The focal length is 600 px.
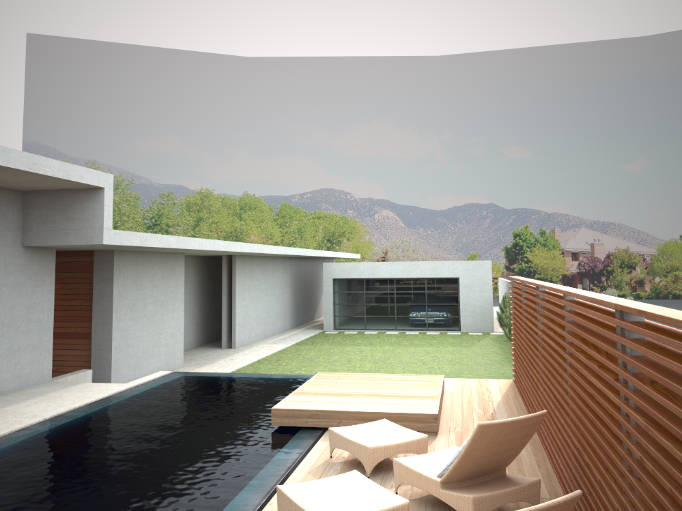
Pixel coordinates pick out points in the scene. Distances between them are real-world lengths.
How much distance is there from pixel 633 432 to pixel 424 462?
2.56m

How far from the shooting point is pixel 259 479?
5778 mm

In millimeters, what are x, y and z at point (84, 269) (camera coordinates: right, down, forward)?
(-5552, 306, 13095)

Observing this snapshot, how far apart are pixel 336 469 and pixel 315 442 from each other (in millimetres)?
1055

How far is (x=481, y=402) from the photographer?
8.73 meters

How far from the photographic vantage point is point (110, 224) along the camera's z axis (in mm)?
9921

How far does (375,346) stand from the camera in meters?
19.7

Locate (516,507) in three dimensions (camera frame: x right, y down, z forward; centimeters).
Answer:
(141, 202, 503)

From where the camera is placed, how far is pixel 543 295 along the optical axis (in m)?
6.11

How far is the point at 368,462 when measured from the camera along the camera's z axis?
572 cm

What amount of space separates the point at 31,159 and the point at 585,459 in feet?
24.5

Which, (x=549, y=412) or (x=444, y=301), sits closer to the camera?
(x=549, y=412)

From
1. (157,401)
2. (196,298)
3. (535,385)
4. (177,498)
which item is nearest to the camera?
(177,498)

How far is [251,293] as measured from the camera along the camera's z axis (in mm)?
21016

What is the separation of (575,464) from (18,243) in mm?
8985

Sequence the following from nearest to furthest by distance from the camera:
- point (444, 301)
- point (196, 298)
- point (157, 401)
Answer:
point (157, 401) < point (196, 298) < point (444, 301)

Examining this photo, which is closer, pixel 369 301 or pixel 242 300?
pixel 242 300

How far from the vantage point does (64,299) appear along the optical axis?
13178 mm

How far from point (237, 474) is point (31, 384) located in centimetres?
609

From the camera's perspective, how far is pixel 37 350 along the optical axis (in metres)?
10.4

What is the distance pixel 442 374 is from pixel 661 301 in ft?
135

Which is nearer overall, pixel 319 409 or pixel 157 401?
pixel 319 409

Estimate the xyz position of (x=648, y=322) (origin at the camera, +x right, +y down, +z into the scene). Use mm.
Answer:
(1541, 333, 3063)
